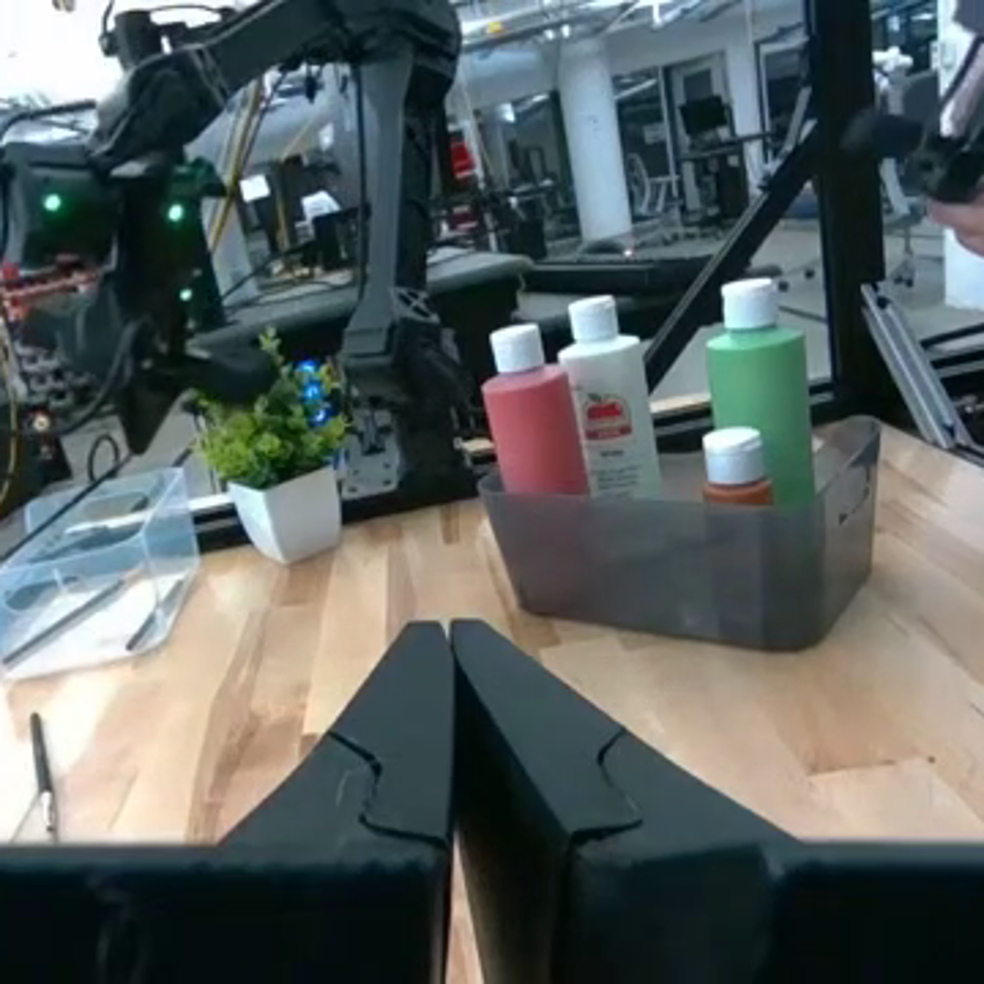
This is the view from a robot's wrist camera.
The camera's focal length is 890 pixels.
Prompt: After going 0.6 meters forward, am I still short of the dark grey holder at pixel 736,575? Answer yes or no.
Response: no

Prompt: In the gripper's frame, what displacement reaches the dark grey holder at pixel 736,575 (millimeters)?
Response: Move 170 millimeters to the right, 127 millimeters down and 298 millimeters forward.

